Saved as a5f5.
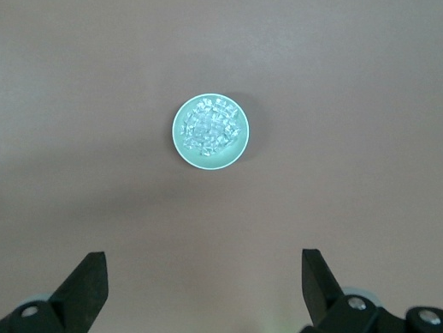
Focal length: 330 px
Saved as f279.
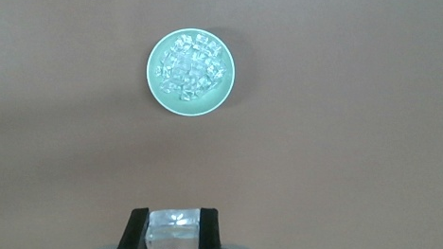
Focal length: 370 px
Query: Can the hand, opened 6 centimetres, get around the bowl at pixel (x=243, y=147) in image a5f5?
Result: no
